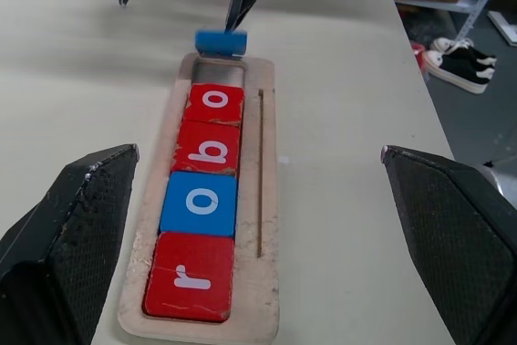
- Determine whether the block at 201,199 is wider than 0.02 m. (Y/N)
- Y
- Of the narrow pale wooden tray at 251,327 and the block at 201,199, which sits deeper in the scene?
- The block
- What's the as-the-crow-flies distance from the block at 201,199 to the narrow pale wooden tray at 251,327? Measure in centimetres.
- 5.3 cm
